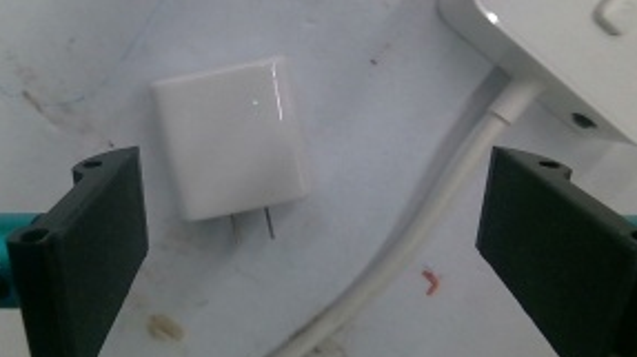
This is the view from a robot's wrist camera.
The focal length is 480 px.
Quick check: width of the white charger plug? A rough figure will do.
2 inches

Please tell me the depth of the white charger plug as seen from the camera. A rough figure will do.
7 inches

